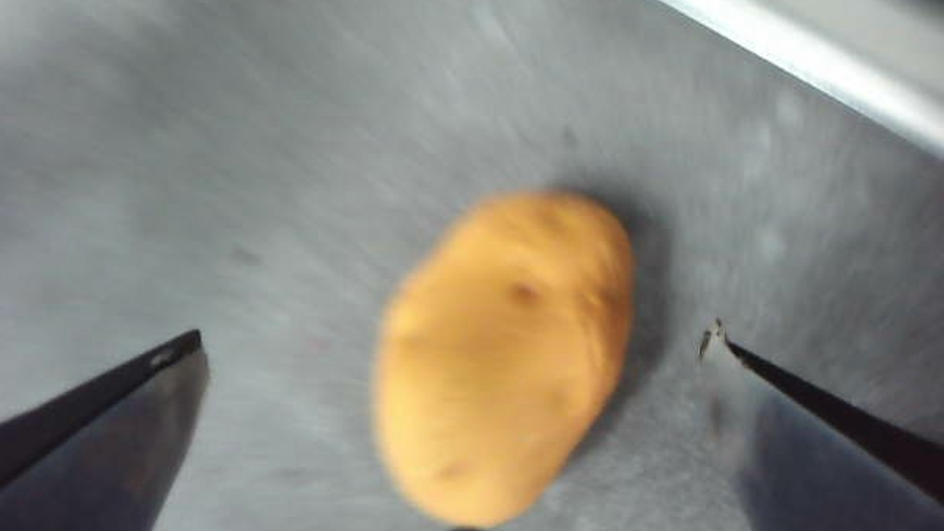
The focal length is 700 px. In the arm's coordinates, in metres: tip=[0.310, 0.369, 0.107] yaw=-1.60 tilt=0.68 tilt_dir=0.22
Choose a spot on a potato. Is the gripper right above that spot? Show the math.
Potato: at (506, 348)
Where the gripper would land: (486, 367)
Offset right in the picture ≈ 0.005 m
Offset up in the picture ≈ 0.005 m
Picture right, in the arm's axes = (cos(yaw), sin(yaw)) = (cos(-1.60), sin(-1.60)) = (-0.029, -1.000)
Picture up, in the arm's axes = (-sin(yaw), cos(yaw)) = (1.000, -0.029)
Move = offset right × picture right + offset up × picture up = 0.005 × (-0.029, -1.000) + 0.005 × (1.000, -0.029) = (0.005, -0.005) m
Target = tip + move = (0.310, 0.369) + (0.005, -0.005) = (0.315, 0.364) m
Length of the move = √(0.005² + (-0.005)²) = 0.007 m
Lined up (within 0.02 m)? 0.007 < 0.02, so yes
